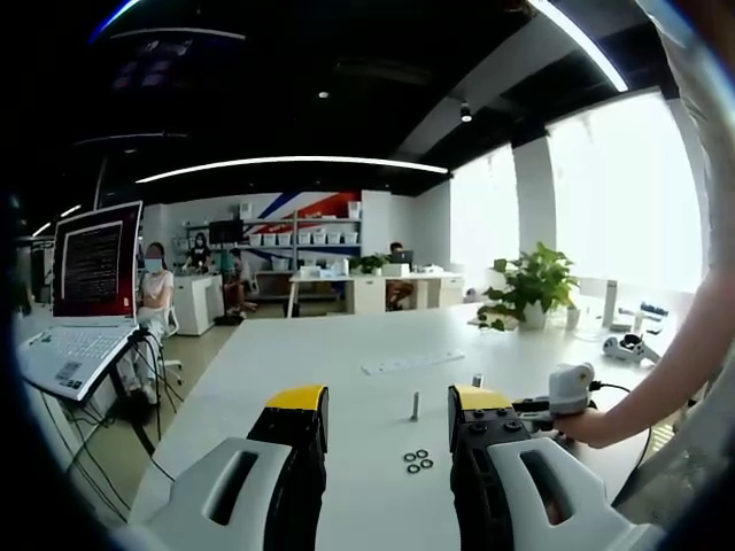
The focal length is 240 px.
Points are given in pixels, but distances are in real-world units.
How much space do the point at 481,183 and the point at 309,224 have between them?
10.734ft

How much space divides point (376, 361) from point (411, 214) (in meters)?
4.87

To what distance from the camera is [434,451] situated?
292 mm

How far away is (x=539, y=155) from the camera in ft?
7.10

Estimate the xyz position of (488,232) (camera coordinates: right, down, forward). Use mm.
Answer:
(1545, -695, 3256)

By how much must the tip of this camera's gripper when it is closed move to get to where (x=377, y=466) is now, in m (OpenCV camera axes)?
(-0.005, 0.209, 0.140)

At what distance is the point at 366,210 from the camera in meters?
4.82

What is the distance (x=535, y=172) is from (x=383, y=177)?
331.8 centimetres

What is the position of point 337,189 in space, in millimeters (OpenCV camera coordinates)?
(-951, -1875, 4743)

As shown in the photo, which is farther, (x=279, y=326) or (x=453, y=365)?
(x=279, y=326)

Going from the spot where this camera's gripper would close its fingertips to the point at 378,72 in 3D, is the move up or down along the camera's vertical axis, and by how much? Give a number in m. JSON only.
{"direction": "up", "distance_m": 2.326}

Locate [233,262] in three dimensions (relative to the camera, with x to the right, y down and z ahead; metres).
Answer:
(-2.606, -0.311, 3.656)

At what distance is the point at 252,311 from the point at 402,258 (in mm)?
2609

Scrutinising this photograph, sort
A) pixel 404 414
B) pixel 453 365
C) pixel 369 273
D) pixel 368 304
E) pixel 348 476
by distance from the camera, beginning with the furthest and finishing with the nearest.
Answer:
pixel 369 273, pixel 368 304, pixel 453 365, pixel 404 414, pixel 348 476

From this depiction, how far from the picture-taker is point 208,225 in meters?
3.90

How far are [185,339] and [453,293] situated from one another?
3727mm

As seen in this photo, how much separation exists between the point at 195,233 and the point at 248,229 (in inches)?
49.22

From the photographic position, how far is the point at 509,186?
9.142 ft

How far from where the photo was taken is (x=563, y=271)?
2.514ft

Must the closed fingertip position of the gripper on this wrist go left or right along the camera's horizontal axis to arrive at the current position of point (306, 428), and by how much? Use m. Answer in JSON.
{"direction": "left", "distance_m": 0.023}

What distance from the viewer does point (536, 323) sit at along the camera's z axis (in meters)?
0.83

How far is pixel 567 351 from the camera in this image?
1.919ft

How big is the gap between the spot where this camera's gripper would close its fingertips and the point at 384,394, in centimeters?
39.5

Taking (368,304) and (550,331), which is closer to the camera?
(550,331)

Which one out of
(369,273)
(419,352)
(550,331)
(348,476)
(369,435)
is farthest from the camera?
(369,273)

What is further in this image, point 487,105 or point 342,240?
point 342,240

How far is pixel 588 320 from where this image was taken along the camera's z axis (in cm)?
86.4
